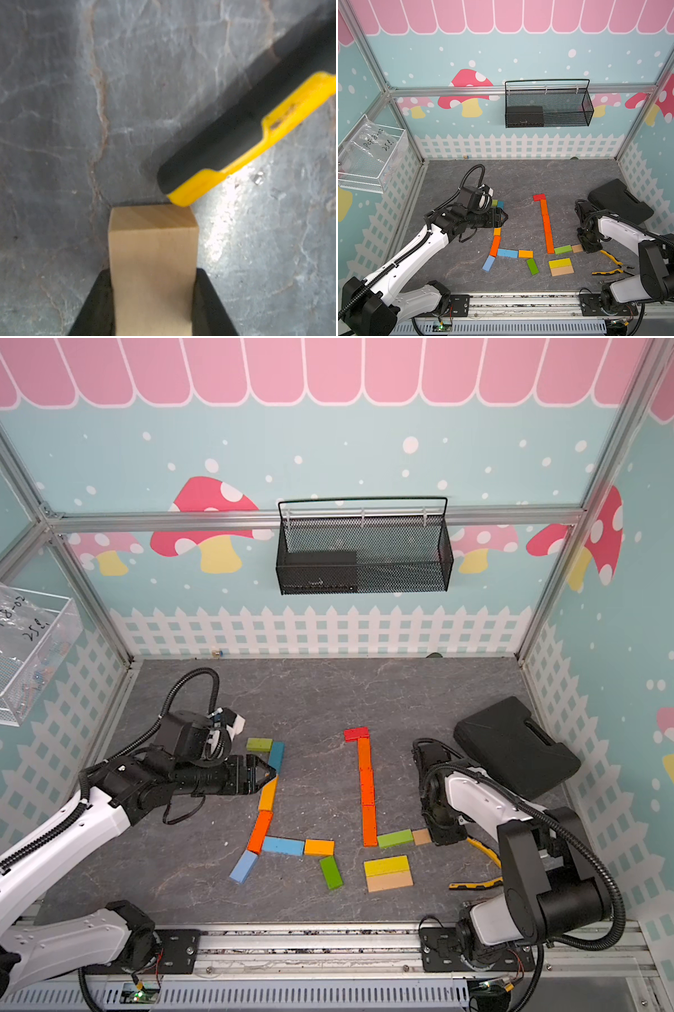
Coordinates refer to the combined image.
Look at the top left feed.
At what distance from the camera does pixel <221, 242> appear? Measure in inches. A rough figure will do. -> It's about 4 inches away.
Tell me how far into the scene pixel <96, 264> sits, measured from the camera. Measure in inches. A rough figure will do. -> Its depth is about 4 inches.
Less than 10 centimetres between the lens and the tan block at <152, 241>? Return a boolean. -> True
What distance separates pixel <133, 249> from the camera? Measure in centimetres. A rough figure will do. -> Looks like 8 centimetres.
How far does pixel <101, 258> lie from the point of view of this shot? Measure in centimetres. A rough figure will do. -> Close to 10 centimetres.
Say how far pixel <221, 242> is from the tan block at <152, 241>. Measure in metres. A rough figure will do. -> roughly 0.04 metres
